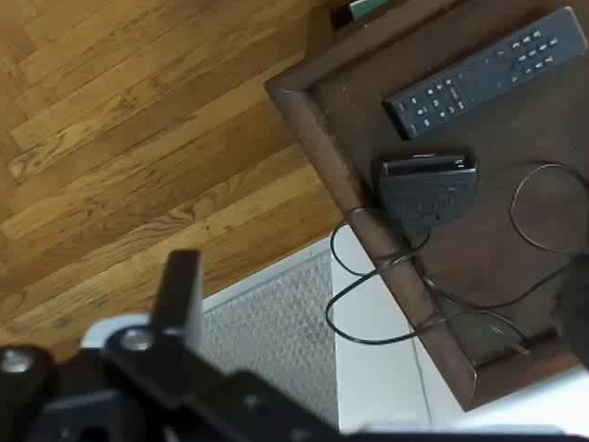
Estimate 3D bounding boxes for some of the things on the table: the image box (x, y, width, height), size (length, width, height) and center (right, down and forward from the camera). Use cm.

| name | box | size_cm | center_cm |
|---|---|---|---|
| black remote control | [383, 7, 205, 133] | [17.6, 4.5, 2.6] | [17.1, -13.5, 62.3] |
| black electronic device | [376, 153, 101, 77] | [9.0, 6.6, 3.9] | [12.6, -3.4, 66.4] |

